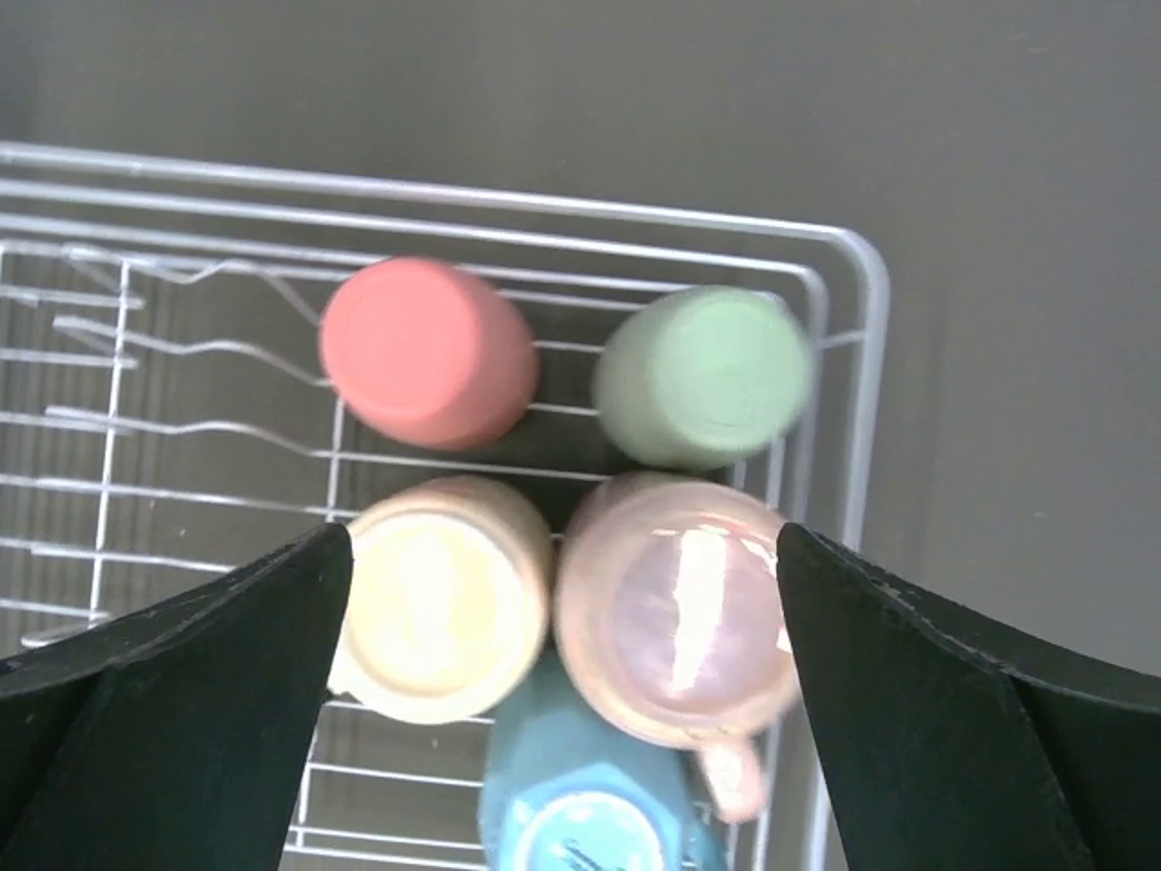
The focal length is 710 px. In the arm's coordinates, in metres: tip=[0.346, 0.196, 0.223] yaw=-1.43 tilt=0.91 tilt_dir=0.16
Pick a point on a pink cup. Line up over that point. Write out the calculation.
Pink cup: at (429, 354)
Where the gripper would land: (574, 496)
Error right in the image ≈ -0.045 m
Error up in the image ≈ 0.050 m
Image right, in the arm's axes = (cos(yaw), sin(yaw)) = (cos(-1.43), sin(-1.43)) = (0.140, -0.990)
Image up, in the arm's axes = (-sin(yaw), cos(yaw)) = (0.990, 0.140)
Move = error right × image right + error up × image up = -0.045 × (0.140, -0.990) + 0.050 × (0.990, 0.140) = (0.043, 0.052) m
Goal = tip + move = (0.346, 0.196) + (0.043, 0.052) = (0.389, 0.248) m
Length of the move = √(0.043² + 0.052²) = 0.067 m
Already lined up (within 0.02 m)? 0.067 ≥ 0.02, so no
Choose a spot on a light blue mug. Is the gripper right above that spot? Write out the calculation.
Light blue mug: at (583, 797)
Where the gripper would land: (574, 496)
Error right in the image ≈ 0.005 m
Error up in the image ≈ -0.090 m
Image right, in the arm's axes = (cos(yaw), sin(yaw)) = (cos(-1.43), sin(-1.43)) = (0.140, -0.990)
Image up, in the arm's axes = (-sin(yaw), cos(yaw)) = (0.990, 0.140)
Move = error right × image right + error up × image up = 0.005 × (0.140, -0.990) + (-0.090) × (0.990, 0.140) = (-0.088, -0.018) m
Goal = tip + move = (0.346, 0.196) + (-0.088, -0.018) = (0.258, 0.178) m
Length of the move = √((-0.088)² + (-0.018)²) = 0.090 m
Lined up (within 0.02 m)? 0.090 ≥ 0.02, so no
